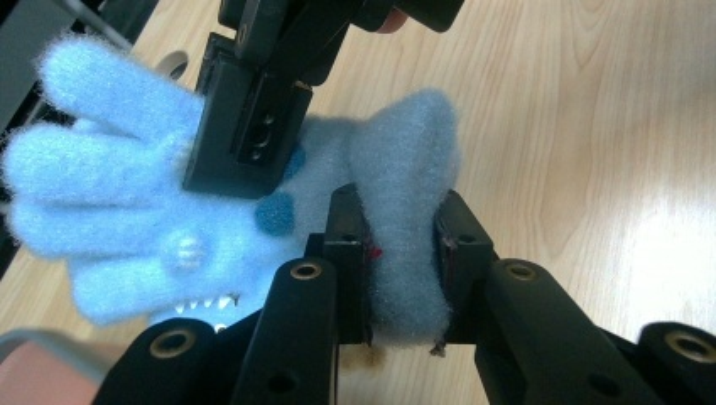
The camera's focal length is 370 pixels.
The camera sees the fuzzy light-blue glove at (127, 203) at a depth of 0.103 m.
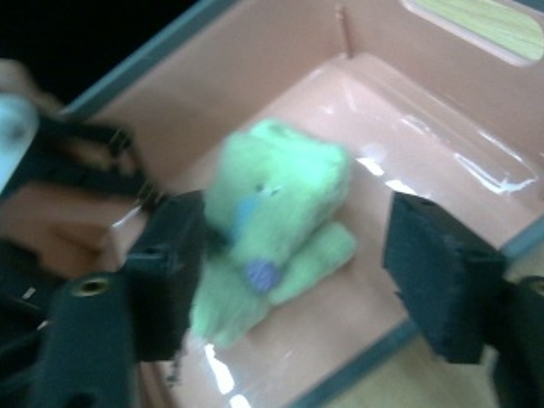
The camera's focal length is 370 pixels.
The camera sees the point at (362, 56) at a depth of 0.258 m.
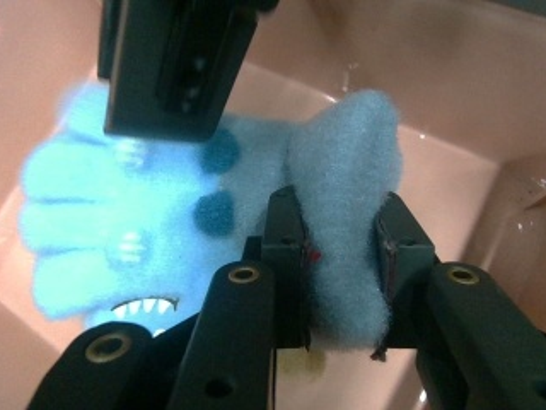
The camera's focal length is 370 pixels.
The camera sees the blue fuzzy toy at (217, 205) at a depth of 0.098 m.
